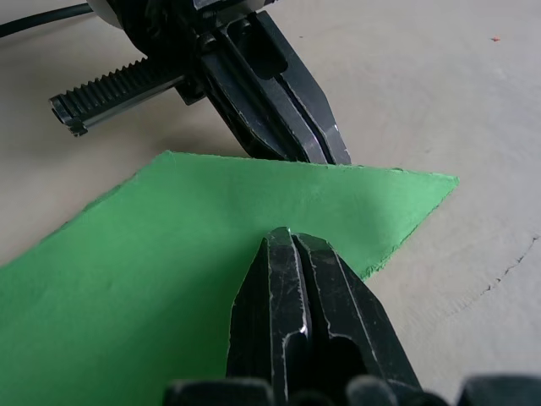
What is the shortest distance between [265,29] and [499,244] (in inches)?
4.27

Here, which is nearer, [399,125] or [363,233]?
[363,233]

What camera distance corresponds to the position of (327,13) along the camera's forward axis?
0.203 metres

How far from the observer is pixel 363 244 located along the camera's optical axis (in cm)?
10.4

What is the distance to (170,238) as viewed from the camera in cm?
10.7

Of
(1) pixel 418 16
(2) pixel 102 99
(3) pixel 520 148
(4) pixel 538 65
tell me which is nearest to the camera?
(2) pixel 102 99

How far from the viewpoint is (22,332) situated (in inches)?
3.71

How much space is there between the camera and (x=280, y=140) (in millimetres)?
106

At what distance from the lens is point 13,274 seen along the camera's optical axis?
104 millimetres

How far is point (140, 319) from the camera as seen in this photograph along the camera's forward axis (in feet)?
0.319

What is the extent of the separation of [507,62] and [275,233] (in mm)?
161

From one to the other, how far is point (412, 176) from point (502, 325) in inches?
2.04

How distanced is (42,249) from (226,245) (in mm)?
60

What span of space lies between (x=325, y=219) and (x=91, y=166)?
99mm

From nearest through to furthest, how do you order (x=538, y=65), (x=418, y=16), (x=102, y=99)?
(x=102, y=99) < (x=538, y=65) < (x=418, y=16)

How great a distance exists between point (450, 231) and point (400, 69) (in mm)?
96

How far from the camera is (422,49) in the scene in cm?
17.5

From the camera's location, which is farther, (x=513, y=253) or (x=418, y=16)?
(x=418, y=16)

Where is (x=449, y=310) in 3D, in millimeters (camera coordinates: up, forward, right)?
(-33, 100, 55)

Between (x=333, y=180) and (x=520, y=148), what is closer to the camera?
(x=333, y=180)

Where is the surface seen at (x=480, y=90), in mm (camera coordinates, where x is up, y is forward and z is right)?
(53, 155, 100)

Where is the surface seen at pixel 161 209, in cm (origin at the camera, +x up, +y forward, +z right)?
(-0.3, 11.2, -3.7)

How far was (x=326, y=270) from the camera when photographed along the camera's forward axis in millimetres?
71
